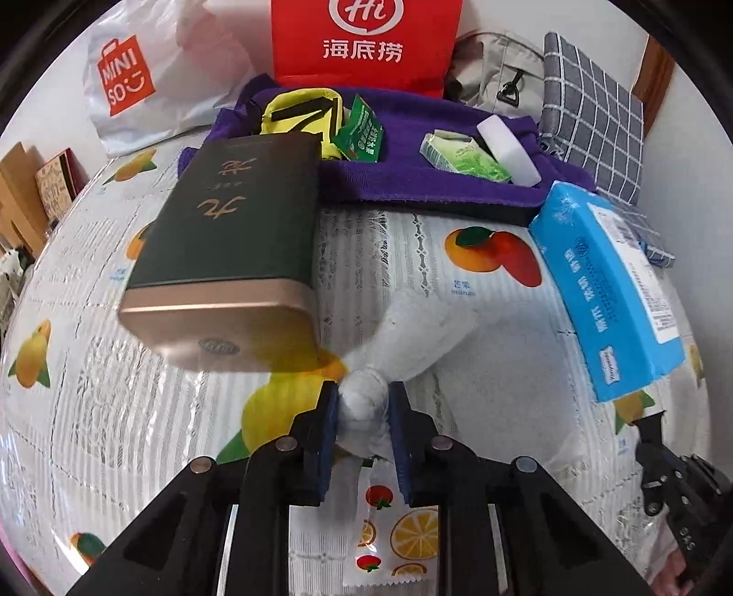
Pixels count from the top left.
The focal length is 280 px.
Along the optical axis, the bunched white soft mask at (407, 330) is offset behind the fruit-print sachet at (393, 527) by 4 cm.
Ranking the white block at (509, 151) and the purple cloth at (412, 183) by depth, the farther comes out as the white block.
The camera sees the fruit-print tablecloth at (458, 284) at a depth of 17 cm.
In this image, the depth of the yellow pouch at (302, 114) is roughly 20 cm.
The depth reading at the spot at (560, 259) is 17 cm.
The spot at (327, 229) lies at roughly 18 cm from the camera.
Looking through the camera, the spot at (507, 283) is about 18 cm away.
